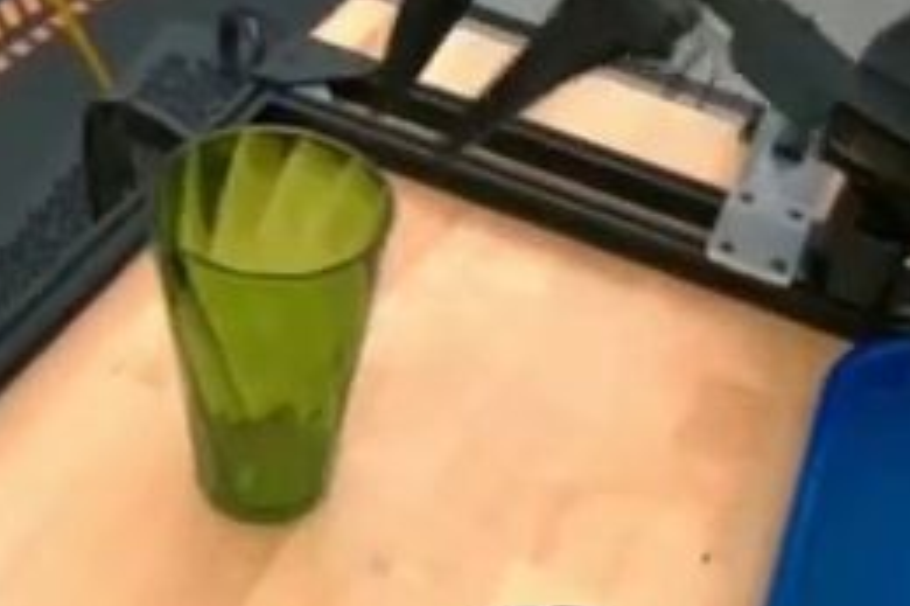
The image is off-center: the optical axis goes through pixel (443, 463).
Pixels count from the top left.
Q: how far is the cup from the camera along each axis (x right, y down, z forward)? give three numbers in centimeters.
A: (-6.7, -10.2, 45.2)
